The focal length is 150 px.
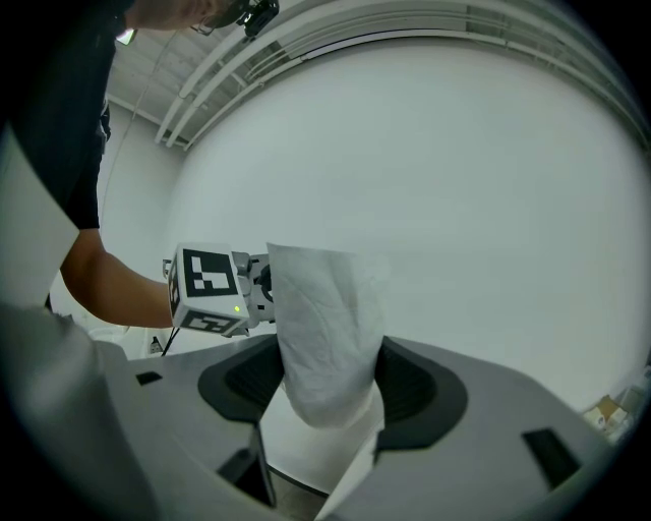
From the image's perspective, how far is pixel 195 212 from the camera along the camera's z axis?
82.9 cm

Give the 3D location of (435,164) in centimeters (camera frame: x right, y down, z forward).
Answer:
(27.8, -24.0, 30.8)

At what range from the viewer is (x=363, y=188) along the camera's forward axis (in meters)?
0.380

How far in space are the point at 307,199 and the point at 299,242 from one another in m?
0.135

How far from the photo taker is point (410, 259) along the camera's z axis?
1.004 feet

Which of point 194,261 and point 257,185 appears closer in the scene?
point 194,261

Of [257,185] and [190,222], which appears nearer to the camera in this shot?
[257,185]

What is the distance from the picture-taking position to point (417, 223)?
31.2cm

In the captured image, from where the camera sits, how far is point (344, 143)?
1.409ft

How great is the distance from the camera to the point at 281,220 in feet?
1.569

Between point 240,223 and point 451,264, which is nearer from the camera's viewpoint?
point 451,264

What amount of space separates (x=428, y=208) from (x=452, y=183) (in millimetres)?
95

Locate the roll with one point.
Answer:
[327,331]

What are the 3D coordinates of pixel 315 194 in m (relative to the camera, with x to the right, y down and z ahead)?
(-0.034, -0.189, 0.439)

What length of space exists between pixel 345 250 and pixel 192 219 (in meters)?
1.099

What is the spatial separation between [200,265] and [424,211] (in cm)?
41.0

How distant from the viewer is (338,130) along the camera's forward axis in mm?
450

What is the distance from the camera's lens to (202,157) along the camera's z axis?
1045 millimetres
